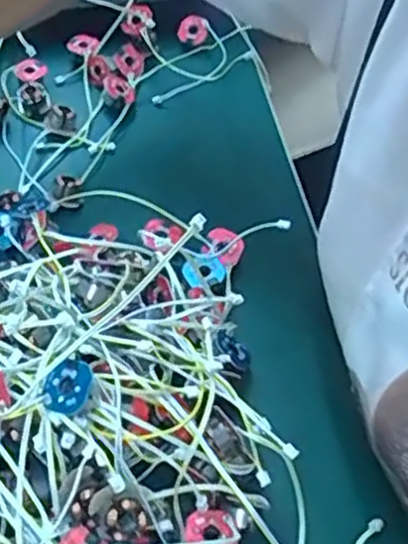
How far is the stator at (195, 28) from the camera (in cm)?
47.9
